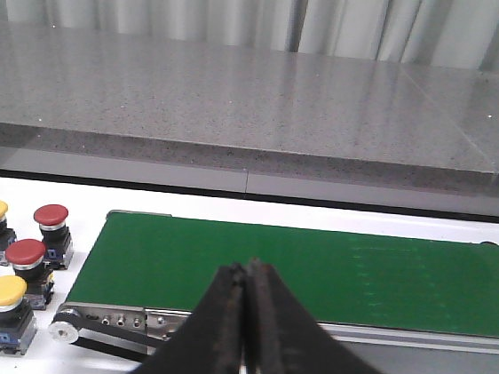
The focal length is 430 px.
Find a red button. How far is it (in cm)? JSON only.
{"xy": [51, 215], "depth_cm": 51.0}
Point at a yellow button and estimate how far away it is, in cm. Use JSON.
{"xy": [3, 290], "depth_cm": 40.6}
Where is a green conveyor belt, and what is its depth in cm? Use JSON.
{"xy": [151, 261], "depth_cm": 46.5}
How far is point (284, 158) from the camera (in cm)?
66.2
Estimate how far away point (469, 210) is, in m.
0.710
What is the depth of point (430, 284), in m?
0.469
